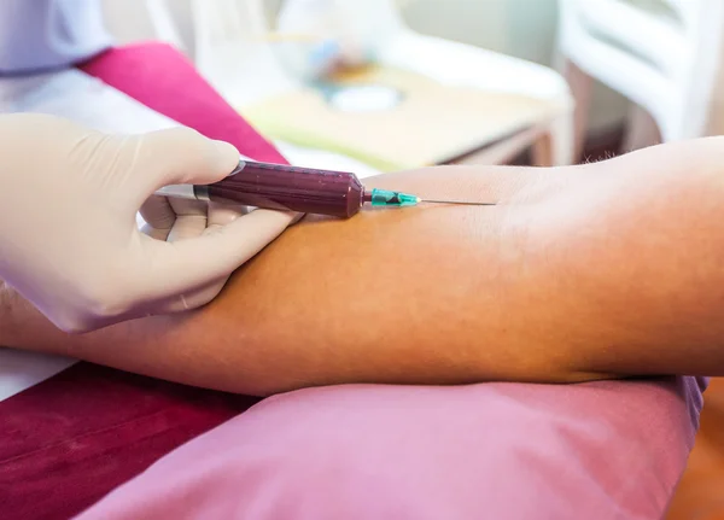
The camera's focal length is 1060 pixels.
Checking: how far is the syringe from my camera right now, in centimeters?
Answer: 32.9
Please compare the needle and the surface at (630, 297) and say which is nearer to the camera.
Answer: surface at (630, 297)
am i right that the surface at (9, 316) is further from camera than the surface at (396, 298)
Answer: Yes.
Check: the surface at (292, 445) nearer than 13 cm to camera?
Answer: No.
